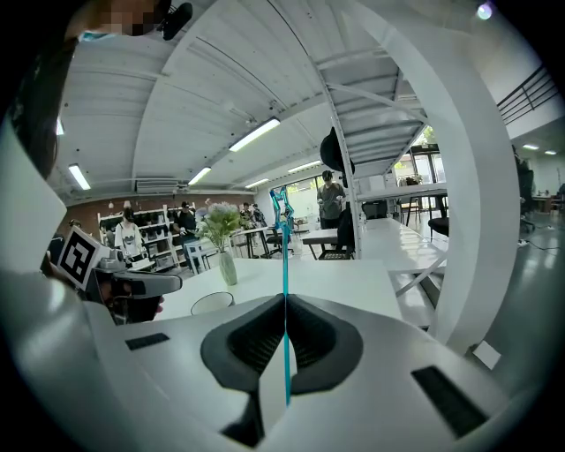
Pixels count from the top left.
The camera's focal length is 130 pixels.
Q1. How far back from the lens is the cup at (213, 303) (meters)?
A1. 0.2 meters.

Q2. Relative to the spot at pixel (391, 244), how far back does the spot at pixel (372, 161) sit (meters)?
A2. 0.5 meters.

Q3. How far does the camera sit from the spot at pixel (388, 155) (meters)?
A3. 1.2 meters.

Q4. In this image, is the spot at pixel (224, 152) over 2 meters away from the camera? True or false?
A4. True.

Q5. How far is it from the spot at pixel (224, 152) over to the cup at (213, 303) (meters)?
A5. 4.0 meters.

